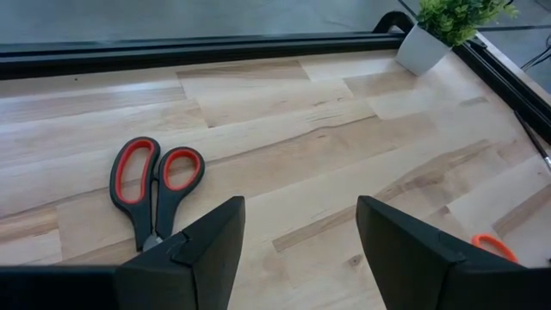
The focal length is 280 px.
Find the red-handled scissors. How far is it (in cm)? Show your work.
Location: (136, 207)
Edge pixels: (112, 170), (177, 206)
Size in the image = √((177 - 112)² + (206 - 170)²) = 74 px
Physical size ≈ 6.2 cm
Depth = focal length · physical size / size in the image = 280 · 6.2 / 74 = 23.5 cm
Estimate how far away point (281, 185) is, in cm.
28.3
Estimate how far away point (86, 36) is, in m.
0.327
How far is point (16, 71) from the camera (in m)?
0.257
